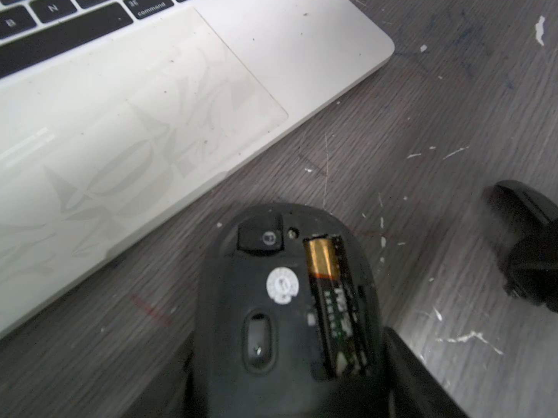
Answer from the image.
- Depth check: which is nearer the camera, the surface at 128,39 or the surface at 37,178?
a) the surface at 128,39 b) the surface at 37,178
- b) the surface at 37,178
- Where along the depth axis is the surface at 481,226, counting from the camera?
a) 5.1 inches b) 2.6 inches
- a) 5.1 inches
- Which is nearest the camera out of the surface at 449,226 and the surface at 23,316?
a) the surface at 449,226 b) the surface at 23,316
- b) the surface at 23,316
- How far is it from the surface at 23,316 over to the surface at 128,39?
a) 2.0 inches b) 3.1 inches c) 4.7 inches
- c) 4.7 inches
